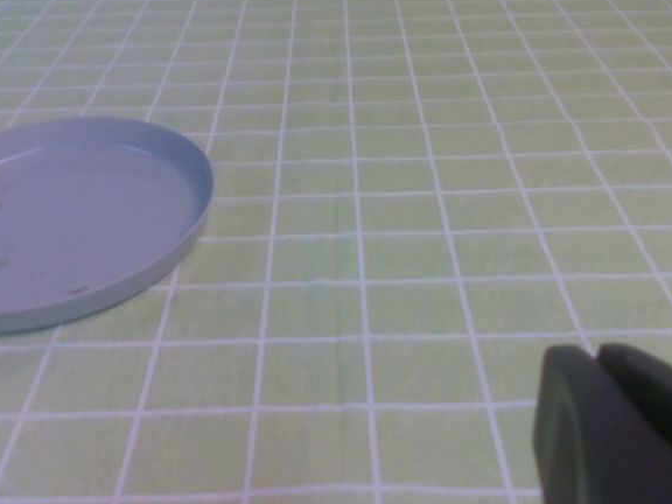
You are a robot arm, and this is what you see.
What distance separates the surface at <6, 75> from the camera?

About 0.603 m from the camera.

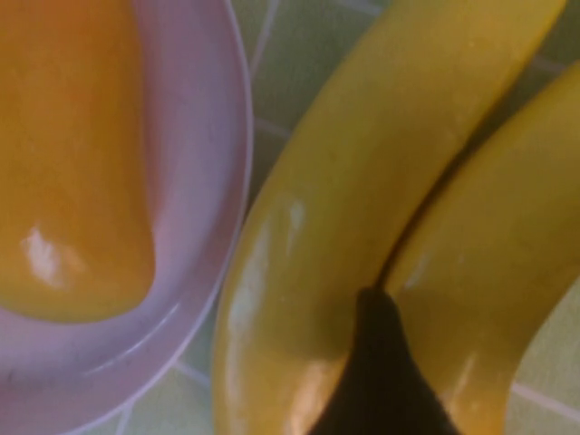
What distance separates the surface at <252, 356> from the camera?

About 0.137 m from the camera.

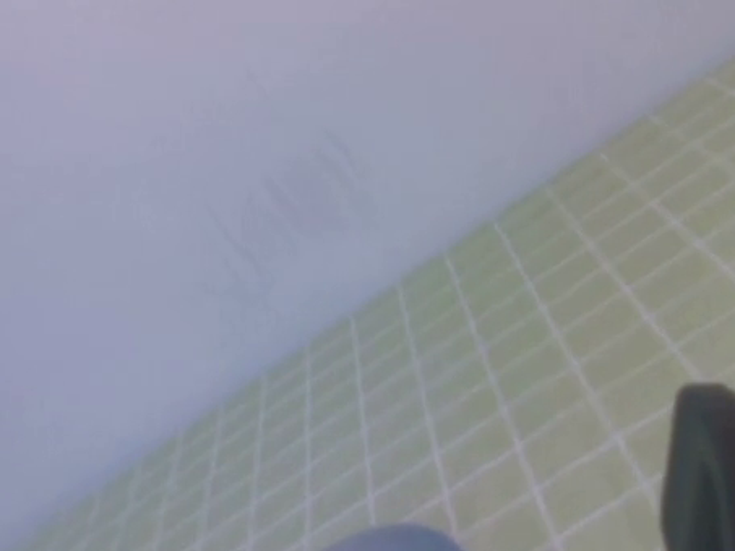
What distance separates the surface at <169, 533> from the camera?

About 0.756 m from the camera.

